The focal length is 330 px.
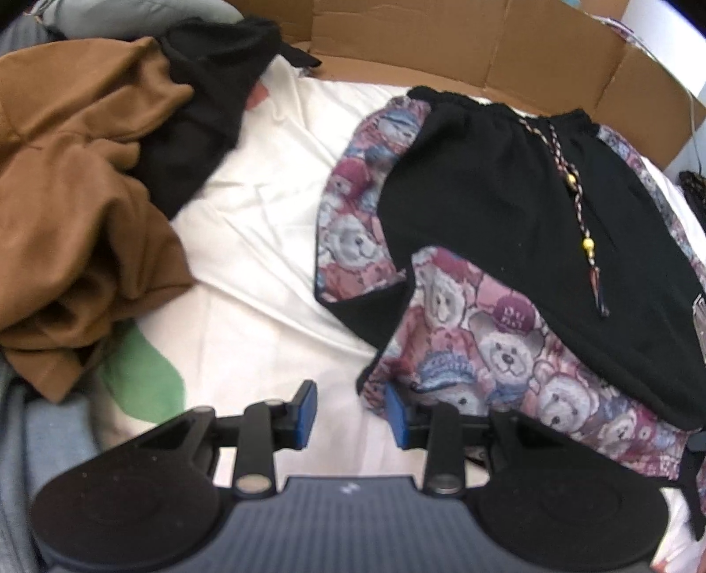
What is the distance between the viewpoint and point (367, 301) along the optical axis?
0.599 feet

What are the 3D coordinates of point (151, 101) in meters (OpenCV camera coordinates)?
(-0.153, -0.160, 0.176)

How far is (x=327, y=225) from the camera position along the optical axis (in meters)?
0.207

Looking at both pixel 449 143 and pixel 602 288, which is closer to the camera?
pixel 602 288

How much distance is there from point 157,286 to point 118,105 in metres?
0.148

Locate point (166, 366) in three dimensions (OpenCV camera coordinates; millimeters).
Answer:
(-107, 33, 166)

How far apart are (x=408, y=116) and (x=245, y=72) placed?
14.9 centimetres

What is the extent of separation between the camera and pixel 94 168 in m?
0.111

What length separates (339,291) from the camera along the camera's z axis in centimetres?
19.6

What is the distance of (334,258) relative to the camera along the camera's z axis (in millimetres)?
204

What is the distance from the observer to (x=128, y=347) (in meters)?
0.166

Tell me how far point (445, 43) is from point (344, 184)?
39.4 centimetres

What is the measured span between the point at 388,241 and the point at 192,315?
0.137m

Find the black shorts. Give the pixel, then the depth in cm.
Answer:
(508, 212), 23.3 cm

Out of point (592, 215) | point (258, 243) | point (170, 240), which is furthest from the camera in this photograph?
point (592, 215)

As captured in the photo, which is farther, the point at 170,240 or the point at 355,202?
the point at 355,202

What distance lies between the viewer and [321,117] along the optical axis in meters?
0.278

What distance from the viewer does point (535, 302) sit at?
0.201 m
